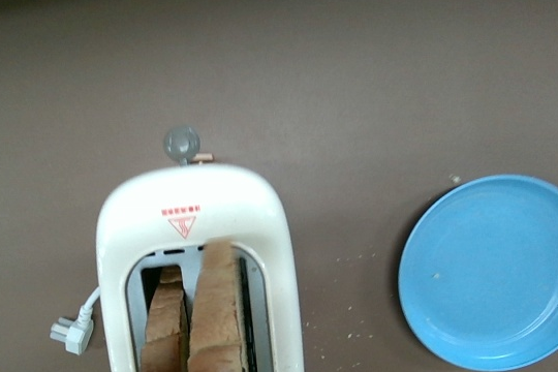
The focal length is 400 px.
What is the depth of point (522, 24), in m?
0.39
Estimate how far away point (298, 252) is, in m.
0.41
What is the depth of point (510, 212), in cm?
40.0
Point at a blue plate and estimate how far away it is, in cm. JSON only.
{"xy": [485, 269], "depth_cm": 41.0}
